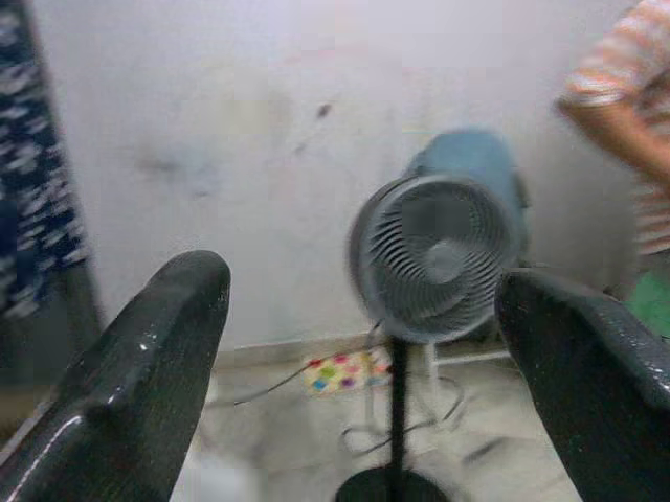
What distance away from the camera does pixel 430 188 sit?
61.8cm

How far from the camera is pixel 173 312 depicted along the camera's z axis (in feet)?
0.226

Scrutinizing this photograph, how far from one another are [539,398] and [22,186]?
106.7 centimetres

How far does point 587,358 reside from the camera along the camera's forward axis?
0.070 meters

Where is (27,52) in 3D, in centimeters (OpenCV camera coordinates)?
(-66.1, -42.3, 90.6)

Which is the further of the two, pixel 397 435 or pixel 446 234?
pixel 397 435

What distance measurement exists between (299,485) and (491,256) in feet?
2.393

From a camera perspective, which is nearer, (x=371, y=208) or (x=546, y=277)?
(x=546, y=277)

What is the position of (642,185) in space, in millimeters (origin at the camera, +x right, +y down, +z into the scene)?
(665, -144, 928)

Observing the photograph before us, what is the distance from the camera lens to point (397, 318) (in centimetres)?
64.2

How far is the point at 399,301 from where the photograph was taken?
2.114ft

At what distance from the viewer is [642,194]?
92.8cm

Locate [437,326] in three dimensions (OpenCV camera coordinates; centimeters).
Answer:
(15.3, 11.7, 66.0)

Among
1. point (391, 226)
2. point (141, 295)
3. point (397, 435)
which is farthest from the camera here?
point (397, 435)

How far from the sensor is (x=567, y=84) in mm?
901

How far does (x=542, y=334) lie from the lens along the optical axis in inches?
3.29

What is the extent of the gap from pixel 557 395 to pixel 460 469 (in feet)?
3.737

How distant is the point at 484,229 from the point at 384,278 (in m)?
0.173

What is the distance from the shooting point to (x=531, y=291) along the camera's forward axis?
0.088 metres

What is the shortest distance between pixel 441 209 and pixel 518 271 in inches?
21.54

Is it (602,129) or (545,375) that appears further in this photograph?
(602,129)

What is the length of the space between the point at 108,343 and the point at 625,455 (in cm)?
7.6

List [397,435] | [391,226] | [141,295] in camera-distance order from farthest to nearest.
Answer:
[397,435] > [391,226] > [141,295]
